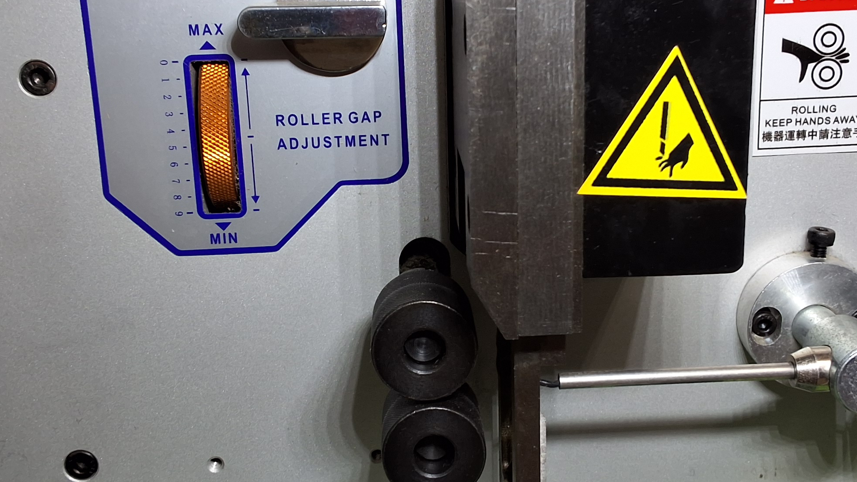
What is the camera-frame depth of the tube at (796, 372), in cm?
28.0
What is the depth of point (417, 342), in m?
0.261
